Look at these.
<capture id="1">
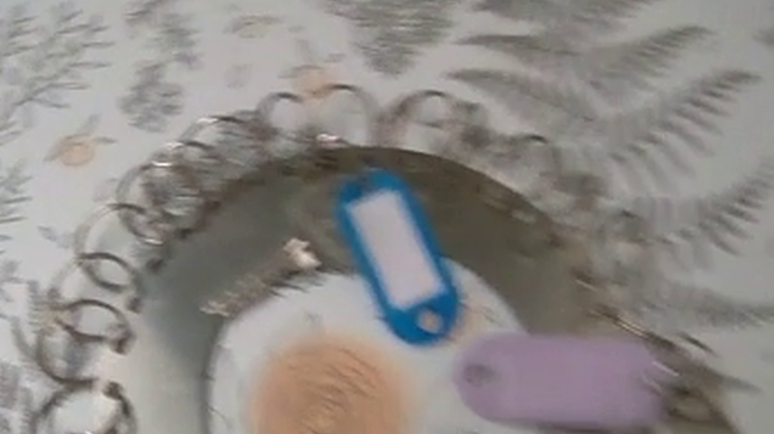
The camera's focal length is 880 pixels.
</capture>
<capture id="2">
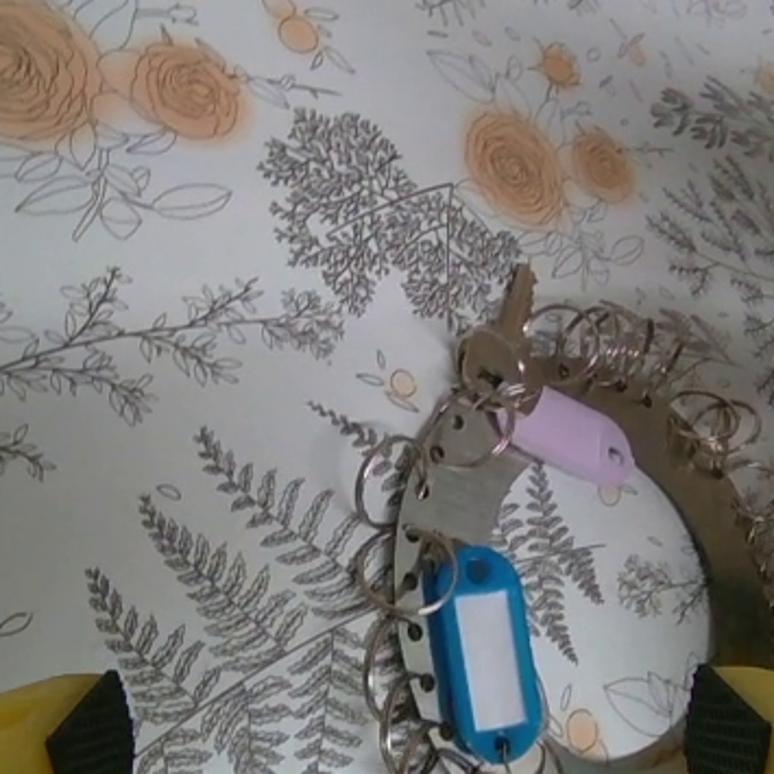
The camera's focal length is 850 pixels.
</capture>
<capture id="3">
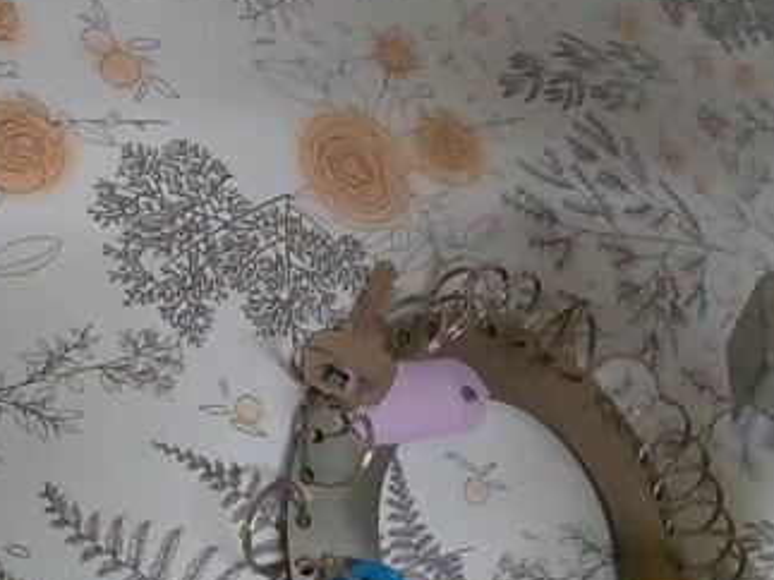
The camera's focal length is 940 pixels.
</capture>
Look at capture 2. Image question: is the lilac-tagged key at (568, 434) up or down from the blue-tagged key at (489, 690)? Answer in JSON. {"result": "up"}
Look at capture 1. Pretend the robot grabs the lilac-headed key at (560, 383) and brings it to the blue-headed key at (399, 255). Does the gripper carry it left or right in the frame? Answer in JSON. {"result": "left"}
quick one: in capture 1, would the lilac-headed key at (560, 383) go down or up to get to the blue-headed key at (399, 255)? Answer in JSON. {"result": "up"}
